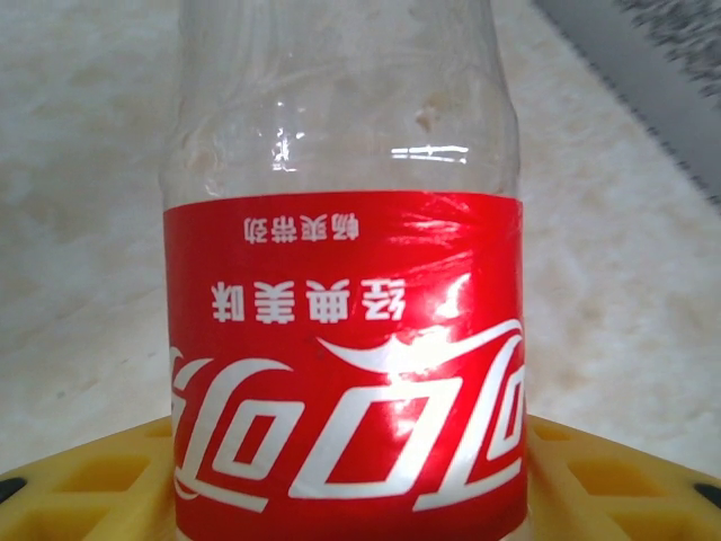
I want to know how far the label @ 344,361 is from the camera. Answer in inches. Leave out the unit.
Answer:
2.1
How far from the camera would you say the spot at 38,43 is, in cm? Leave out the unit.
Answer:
32.1
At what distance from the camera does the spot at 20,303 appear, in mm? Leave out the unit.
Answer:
254
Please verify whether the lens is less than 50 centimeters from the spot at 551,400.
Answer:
yes
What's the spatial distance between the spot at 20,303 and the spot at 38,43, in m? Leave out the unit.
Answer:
0.201
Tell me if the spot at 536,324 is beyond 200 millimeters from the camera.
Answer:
yes
